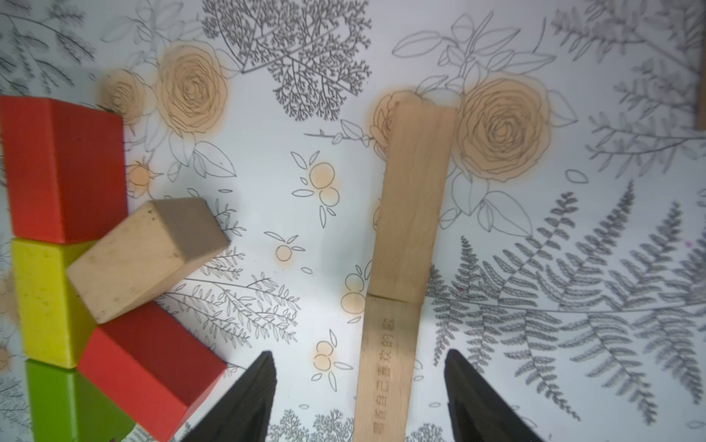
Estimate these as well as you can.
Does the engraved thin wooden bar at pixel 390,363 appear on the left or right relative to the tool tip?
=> Right, I think.
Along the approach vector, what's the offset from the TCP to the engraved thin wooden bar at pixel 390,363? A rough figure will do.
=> Close to 1 cm.
